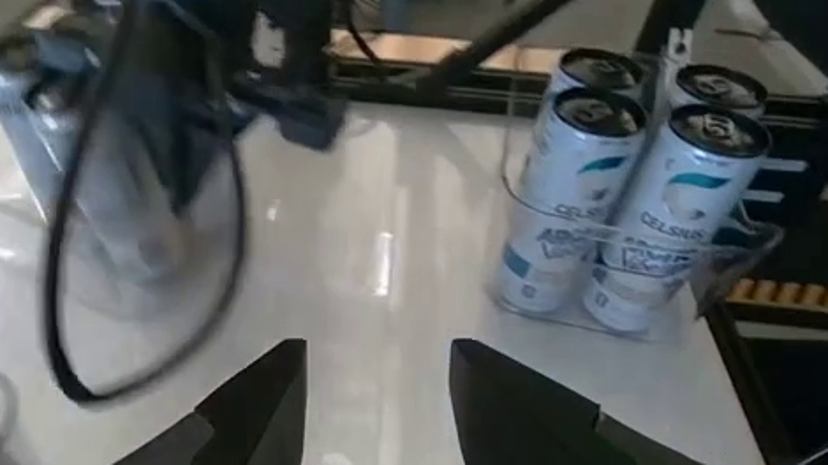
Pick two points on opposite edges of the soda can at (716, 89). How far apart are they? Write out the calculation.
Real size ~ 5.8 cm
Endpoints: (672, 85), (767, 95)
Apparent size = sqrt((767 - 672)**2 + (95 - 85)**2) = 96 px
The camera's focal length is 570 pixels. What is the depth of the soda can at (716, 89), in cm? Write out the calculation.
Depth = focal length * real size / apparent size = 570 * 5.8 / 96 = 34.4 cm
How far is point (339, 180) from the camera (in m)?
0.55
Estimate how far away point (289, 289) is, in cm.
45.2
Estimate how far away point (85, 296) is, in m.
0.44
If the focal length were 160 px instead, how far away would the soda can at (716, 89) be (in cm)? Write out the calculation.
Depth = focal length * real size / apparent size = 160 * 5.8 / 96 = 9.7 cm
